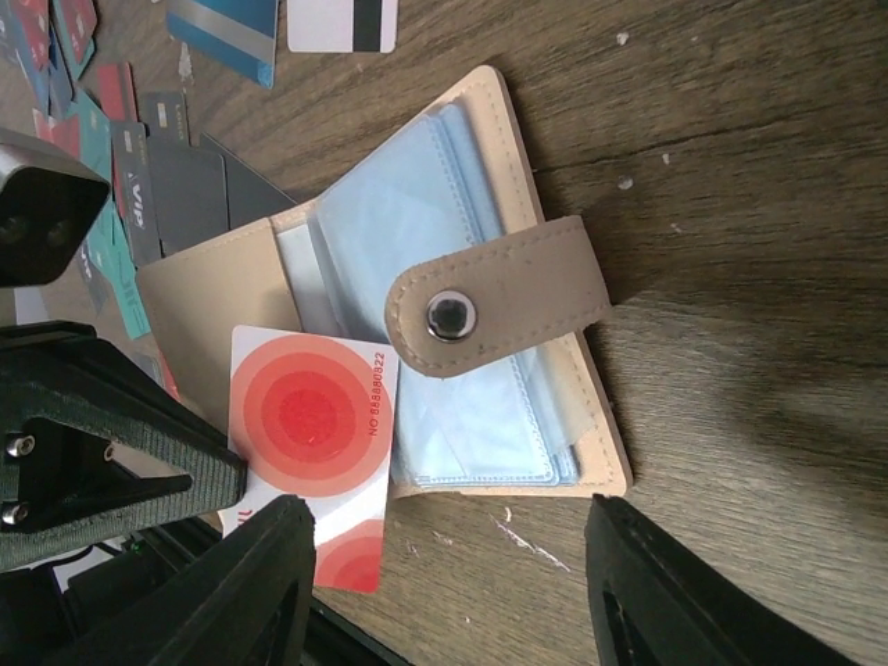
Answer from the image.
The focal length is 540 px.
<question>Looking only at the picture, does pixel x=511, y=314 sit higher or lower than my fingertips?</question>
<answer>higher</answer>
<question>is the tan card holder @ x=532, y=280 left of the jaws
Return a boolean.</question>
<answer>false</answer>
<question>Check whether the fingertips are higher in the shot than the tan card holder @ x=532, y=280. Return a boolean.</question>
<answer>false</answer>
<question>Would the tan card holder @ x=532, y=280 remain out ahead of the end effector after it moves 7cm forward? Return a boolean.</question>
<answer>false</answer>
